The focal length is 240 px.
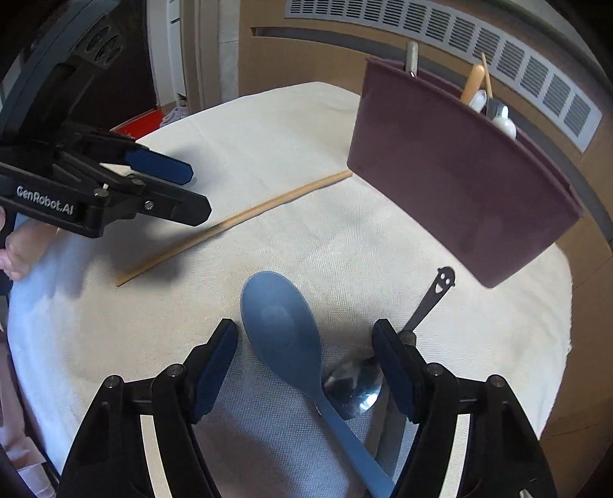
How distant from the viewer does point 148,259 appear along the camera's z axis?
0.134 meters

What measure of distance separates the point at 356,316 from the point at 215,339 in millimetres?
76

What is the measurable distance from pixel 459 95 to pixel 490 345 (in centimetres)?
20.2

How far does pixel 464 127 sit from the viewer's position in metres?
0.100

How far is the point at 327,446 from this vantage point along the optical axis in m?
0.089

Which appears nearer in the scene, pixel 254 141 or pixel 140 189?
pixel 140 189

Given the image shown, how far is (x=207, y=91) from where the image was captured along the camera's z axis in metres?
0.497

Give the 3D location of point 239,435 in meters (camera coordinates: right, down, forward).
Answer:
(-0.032, 0.085, 0.088)

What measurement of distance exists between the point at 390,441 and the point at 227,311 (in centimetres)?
11.2

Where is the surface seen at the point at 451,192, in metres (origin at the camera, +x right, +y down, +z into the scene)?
(0.100, -0.046, 0.134)

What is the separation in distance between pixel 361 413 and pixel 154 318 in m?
0.124

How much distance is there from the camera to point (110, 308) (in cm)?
11.2

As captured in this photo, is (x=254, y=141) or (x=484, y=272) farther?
(x=254, y=141)

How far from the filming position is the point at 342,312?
5.06 inches

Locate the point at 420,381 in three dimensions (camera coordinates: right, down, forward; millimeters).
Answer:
(40, 42, 67)

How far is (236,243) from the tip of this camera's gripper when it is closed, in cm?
6.8

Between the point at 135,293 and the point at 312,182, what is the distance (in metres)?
0.154

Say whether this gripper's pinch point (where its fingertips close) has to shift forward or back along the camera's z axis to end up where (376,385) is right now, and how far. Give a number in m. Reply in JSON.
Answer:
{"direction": "back", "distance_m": 0.025}

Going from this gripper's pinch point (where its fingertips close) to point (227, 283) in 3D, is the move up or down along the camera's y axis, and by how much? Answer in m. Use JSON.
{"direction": "up", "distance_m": 0.023}

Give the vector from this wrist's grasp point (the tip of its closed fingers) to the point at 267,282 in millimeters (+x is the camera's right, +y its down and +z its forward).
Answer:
(-22, -24, 1)

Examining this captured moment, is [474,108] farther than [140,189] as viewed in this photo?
Yes

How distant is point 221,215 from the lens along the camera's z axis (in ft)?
0.518

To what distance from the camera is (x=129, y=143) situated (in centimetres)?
12.2

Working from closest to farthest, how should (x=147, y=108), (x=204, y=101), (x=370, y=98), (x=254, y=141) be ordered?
(x=370, y=98) < (x=254, y=141) < (x=204, y=101) < (x=147, y=108)

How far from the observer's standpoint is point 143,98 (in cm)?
122.0

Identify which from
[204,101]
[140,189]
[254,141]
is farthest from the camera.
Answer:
[204,101]

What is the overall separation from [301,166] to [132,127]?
6.317ft
